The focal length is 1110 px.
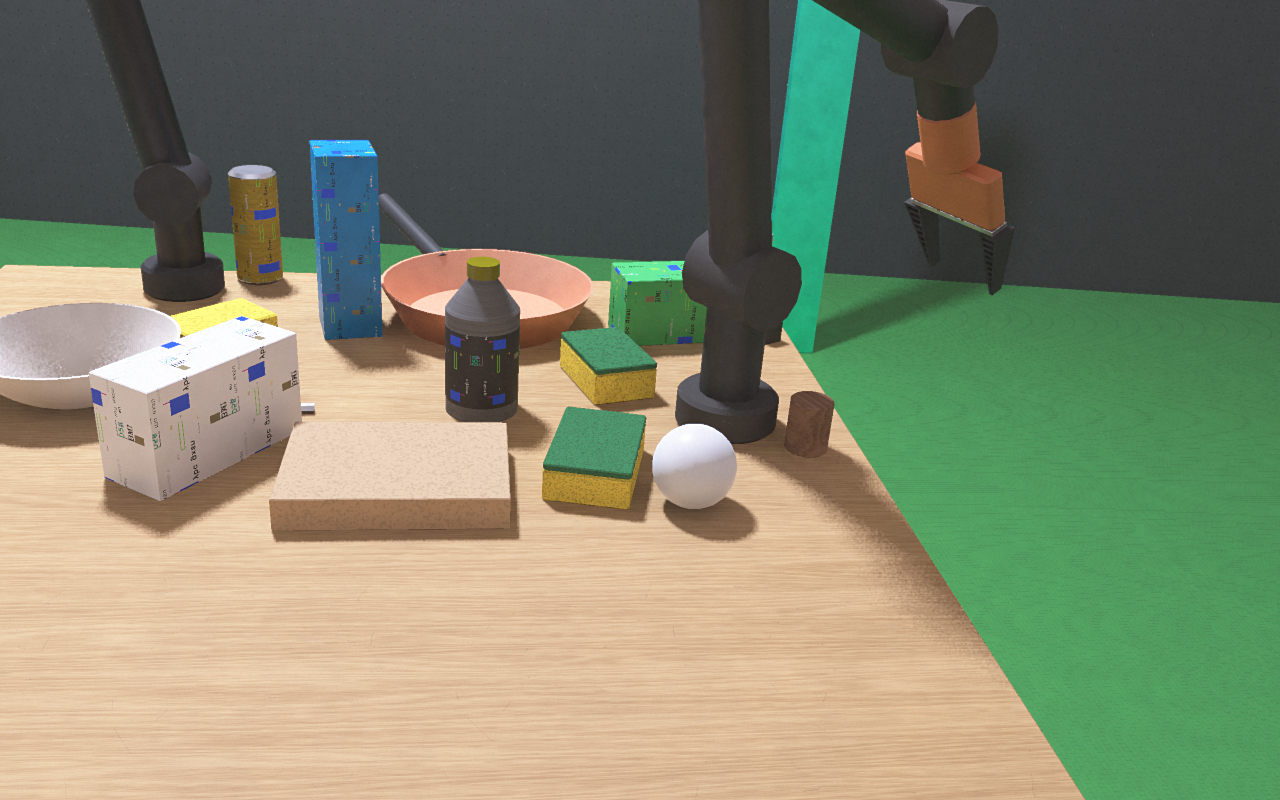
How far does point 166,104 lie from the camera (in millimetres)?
1199

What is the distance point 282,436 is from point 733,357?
0.410m

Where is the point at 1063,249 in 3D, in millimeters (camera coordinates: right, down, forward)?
(1694, -602, 4443)

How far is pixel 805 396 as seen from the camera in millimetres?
1026

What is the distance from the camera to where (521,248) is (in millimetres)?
4427

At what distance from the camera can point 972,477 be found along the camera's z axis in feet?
9.732

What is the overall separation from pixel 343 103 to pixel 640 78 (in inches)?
44.16

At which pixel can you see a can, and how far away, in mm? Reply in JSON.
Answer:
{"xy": [256, 224], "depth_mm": 1295}

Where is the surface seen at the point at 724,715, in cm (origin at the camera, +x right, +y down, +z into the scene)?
(5.3, 19.8, 69.8)

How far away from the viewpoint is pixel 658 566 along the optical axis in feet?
2.772

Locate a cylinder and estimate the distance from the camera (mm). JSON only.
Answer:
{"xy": [809, 424], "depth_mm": 1010}

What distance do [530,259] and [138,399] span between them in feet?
1.975

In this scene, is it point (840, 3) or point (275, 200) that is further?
point (275, 200)

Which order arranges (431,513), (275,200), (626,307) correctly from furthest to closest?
(275,200)
(626,307)
(431,513)

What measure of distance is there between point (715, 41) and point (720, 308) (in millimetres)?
237

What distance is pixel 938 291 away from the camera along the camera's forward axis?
4369 millimetres

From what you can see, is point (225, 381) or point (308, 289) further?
point (308, 289)

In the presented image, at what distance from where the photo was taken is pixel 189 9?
4.037 m

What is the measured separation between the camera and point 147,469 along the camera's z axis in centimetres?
87.0
